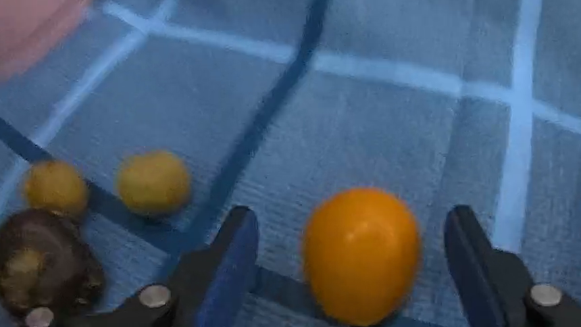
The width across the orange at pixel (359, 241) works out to 33 millimeters.
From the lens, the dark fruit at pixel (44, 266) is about 101 millimeters away.
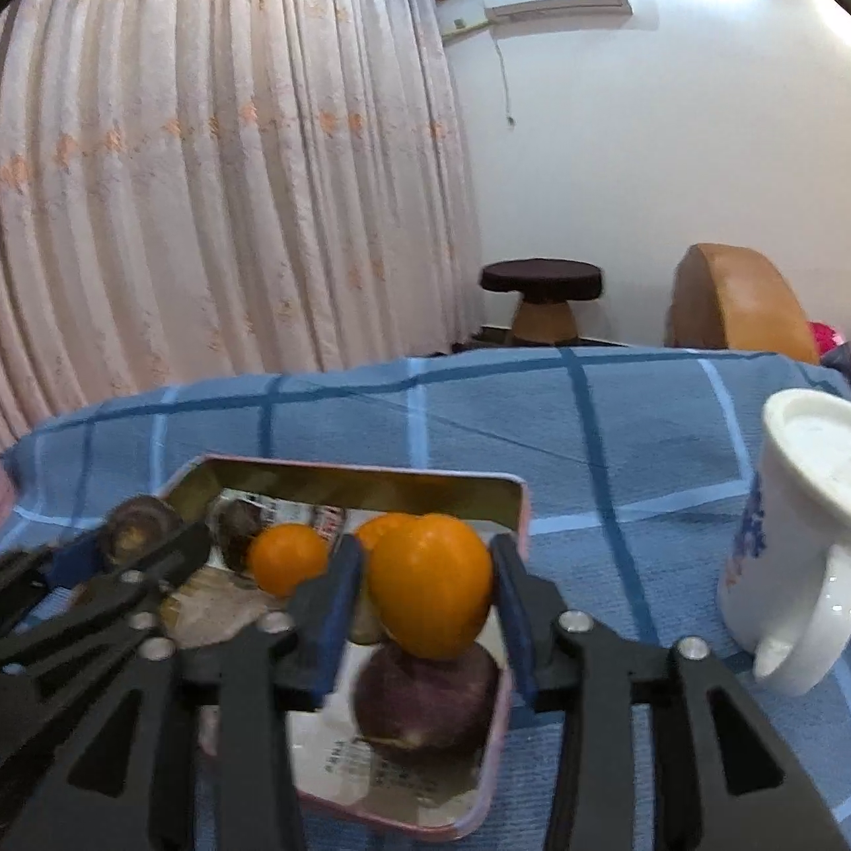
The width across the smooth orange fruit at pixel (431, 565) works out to 33 millimeters.
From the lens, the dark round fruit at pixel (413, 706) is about 96 millimeters away.
